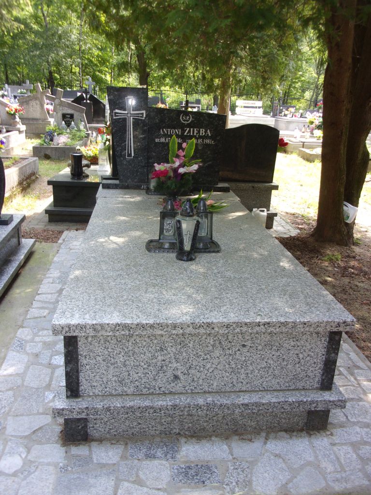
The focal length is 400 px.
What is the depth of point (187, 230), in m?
2.154
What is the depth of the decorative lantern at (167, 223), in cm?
232.3
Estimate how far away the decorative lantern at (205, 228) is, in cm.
235.7
